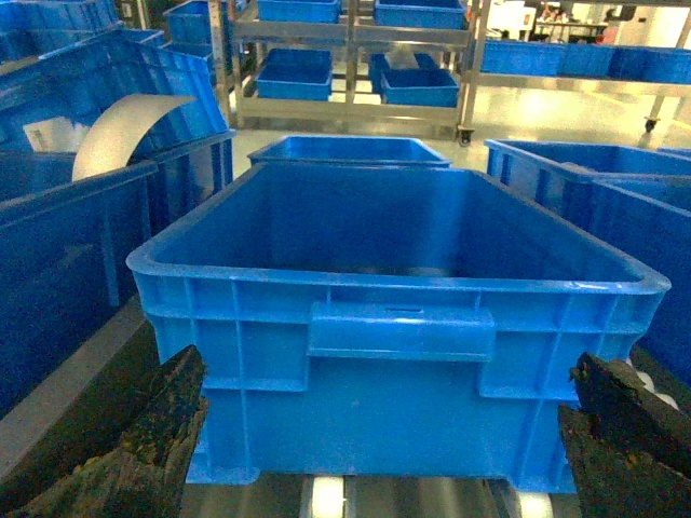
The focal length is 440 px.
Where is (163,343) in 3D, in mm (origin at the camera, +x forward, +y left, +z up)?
(260, 115, -44)

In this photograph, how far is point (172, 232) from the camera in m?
0.301

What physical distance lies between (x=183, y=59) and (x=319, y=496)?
0.815 m

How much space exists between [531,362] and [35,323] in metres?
0.405

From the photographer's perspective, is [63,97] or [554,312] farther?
[63,97]

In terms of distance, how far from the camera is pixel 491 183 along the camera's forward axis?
541mm

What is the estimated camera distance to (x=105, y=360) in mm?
395

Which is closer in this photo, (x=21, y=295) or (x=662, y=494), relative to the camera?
(x=662, y=494)

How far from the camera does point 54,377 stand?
1.217 feet

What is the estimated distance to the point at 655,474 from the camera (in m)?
0.071

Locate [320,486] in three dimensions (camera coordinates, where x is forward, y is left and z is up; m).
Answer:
(0.302, 0.025, -0.150)

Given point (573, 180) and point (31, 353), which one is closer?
point (31, 353)

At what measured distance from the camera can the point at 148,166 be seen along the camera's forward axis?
56.5 cm

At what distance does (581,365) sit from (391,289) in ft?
0.462

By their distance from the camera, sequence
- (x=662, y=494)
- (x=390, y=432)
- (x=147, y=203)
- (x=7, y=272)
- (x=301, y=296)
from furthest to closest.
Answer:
1. (x=147, y=203)
2. (x=7, y=272)
3. (x=390, y=432)
4. (x=301, y=296)
5. (x=662, y=494)

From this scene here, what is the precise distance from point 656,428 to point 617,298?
19.5 cm

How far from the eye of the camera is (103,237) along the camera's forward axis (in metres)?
0.486

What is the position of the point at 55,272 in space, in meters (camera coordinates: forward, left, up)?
(0.407, 0.282, -0.003)

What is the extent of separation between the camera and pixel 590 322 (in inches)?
9.94

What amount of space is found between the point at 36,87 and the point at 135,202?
0.789 ft

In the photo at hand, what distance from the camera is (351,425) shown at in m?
0.281

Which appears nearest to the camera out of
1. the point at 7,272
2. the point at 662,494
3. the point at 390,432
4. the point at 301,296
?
the point at 662,494

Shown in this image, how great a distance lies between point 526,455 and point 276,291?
0.649 feet
